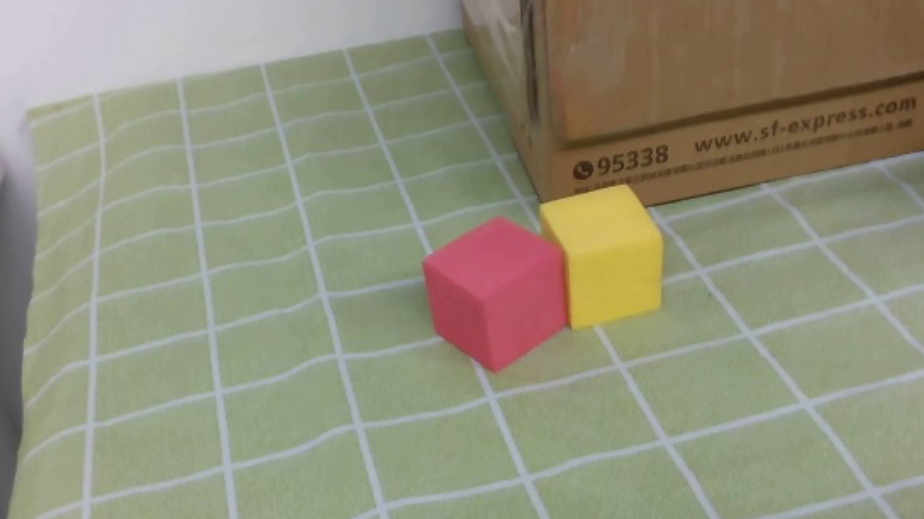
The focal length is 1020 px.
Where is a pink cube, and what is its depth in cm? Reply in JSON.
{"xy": [497, 282], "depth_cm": 37.6}
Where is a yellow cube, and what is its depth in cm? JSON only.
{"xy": [606, 231], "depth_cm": 39.1}
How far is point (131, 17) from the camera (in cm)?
61.5
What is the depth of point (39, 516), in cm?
36.9
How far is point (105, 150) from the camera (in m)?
0.584
